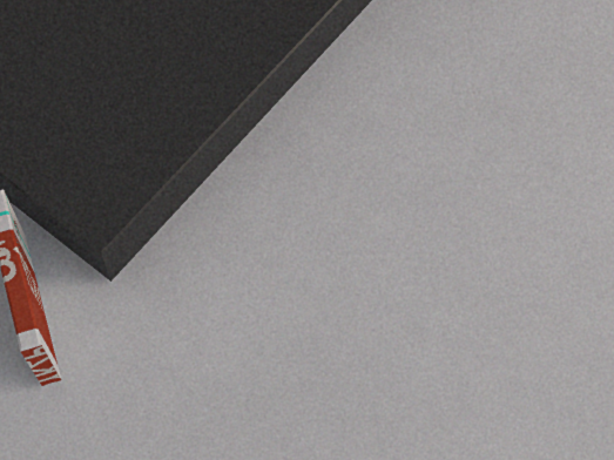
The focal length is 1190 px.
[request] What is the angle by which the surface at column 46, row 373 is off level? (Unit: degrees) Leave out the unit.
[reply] 90
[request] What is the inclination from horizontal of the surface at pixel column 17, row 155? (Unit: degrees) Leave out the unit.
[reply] 0
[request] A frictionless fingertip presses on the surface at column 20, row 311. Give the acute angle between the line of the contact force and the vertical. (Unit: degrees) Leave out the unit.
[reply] 1
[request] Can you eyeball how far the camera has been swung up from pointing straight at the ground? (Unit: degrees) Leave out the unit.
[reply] 24
